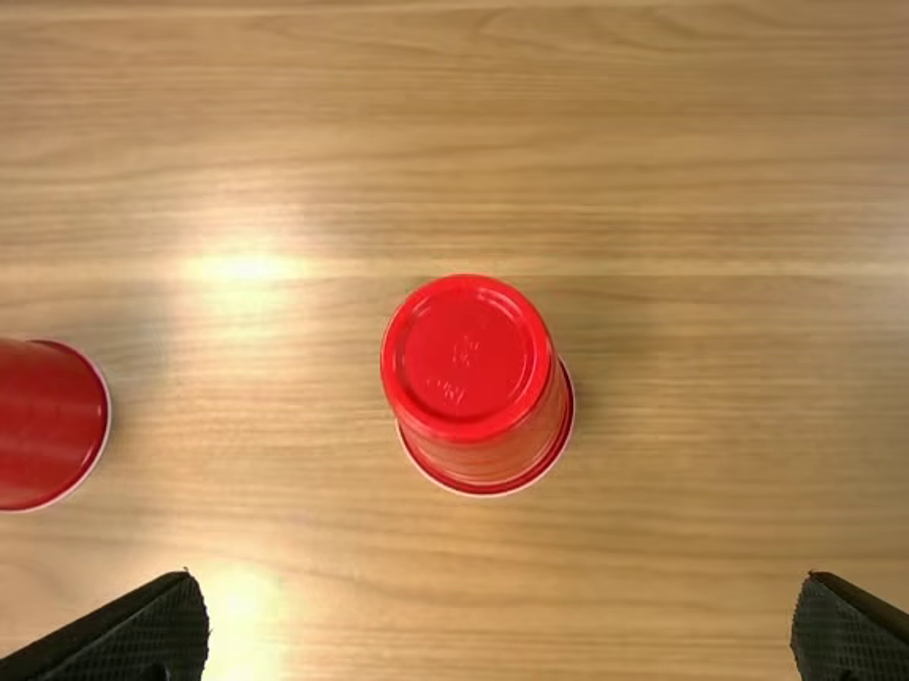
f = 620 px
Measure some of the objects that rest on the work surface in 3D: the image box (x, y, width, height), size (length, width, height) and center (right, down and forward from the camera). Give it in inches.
red plastic cup: [382, 276, 191, 220], [3.0, 2.9, 4.5], [0.7, 1.1, 10.7] in

